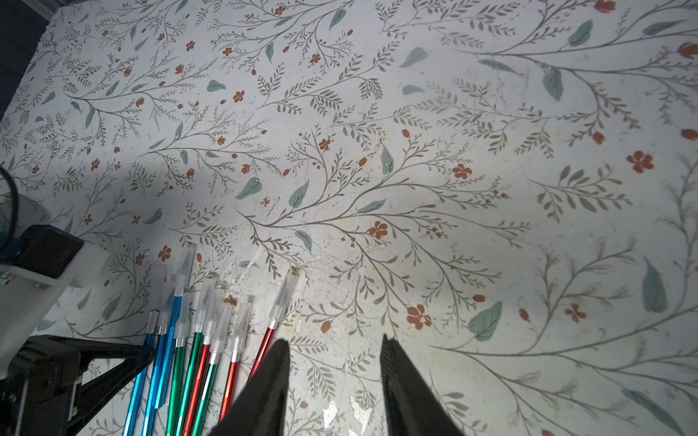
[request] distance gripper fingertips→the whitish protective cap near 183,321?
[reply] 225 millimeters away.
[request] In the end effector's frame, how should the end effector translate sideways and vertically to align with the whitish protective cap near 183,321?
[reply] It's 158 millimeters left and 114 millimeters down.
